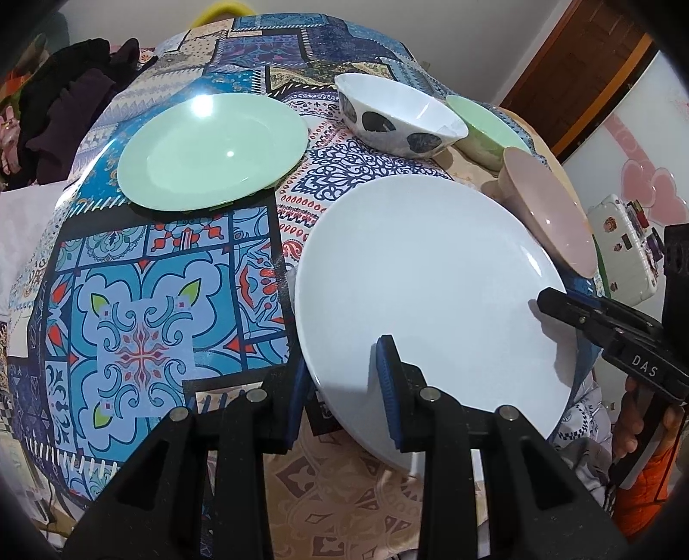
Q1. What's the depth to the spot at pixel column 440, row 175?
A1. 0.214 m

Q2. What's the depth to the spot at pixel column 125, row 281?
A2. 0.125 m

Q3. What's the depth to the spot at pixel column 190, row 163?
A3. 0.181 m

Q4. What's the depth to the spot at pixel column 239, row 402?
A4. 0.070 m

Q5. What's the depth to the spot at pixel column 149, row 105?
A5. 0.259 m

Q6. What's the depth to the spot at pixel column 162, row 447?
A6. 0.048 m

